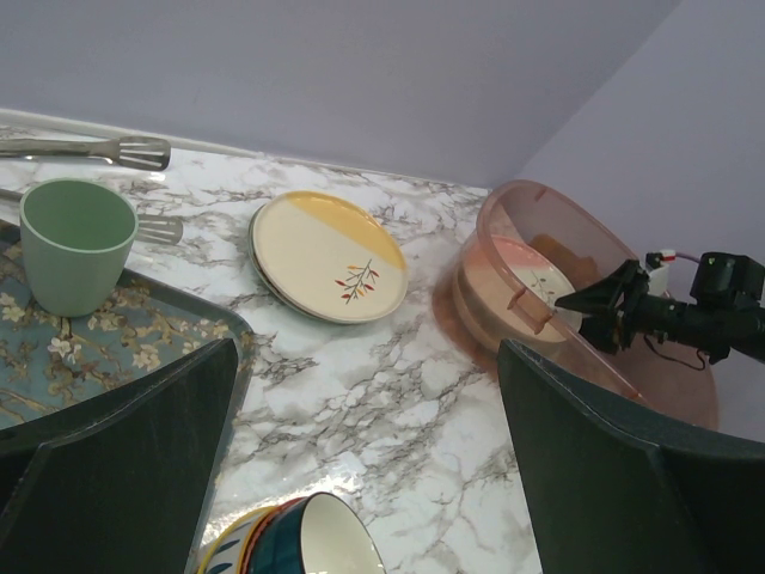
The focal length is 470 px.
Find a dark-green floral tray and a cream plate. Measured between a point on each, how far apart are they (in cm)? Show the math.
Dark-green floral tray: pixel (60, 361), depth ≈ 38.6 cm
Cream plate: pixel (325, 254), depth ≈ 58.5 cm
Gap across the image ≈ 22.3 cm
Depth gap = 58.5 - 38.6 = 19.9 cm
Straight-line distance = sqrt(gap across the image^2 + depth gap^2) = sqrt(22.3^2 + 19.9^2) = 29.9 cm
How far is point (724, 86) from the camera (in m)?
0.716
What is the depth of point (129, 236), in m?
0.382
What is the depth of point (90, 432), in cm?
7.9
